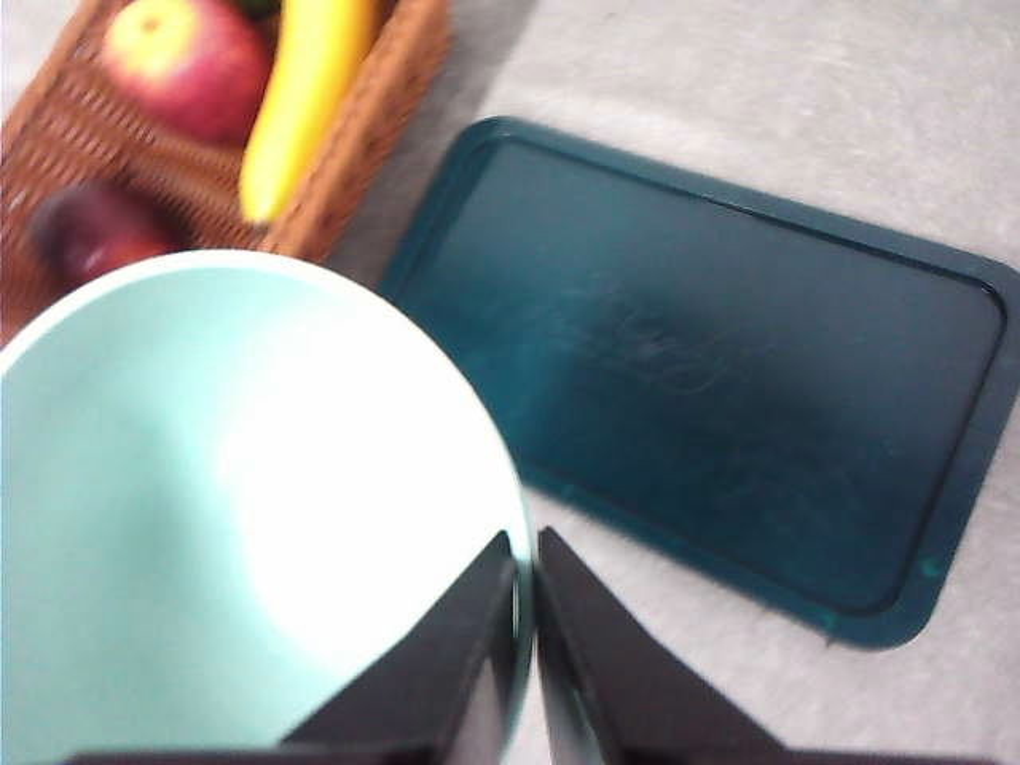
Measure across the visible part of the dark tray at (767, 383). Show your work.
True size ≈ 26.2 cm
Edge pixels: (401, 251), (982, 475)
Size in pixels = √((982 − 401)² + (475 − 251)²) = 623 px
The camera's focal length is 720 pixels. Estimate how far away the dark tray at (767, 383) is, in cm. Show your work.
Depth = focal length × true size ÷ size in pixels = 720 × 26.2 ÷ 623 = 30.3 cm
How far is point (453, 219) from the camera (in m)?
0.350
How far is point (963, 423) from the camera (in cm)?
27.2
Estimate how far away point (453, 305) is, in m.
0.338
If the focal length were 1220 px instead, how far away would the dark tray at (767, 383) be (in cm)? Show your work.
Depth = focal length × true size ÷ size in pixels = 1220 × 26.2 ÷ 623 = 51.3 cm
